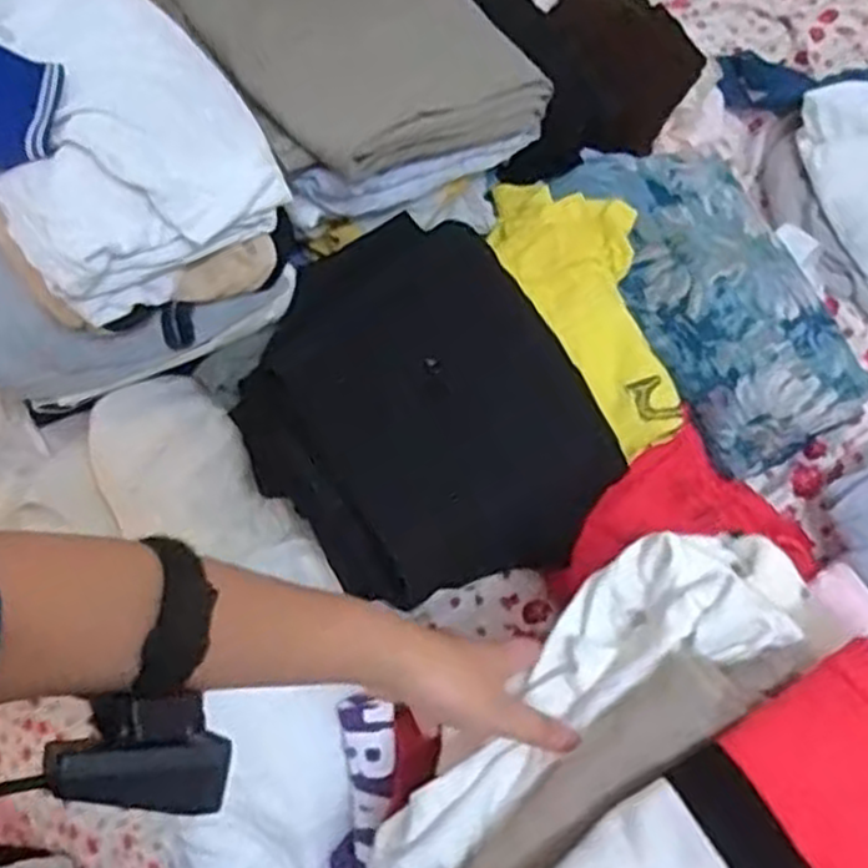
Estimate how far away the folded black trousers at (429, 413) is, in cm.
70.1
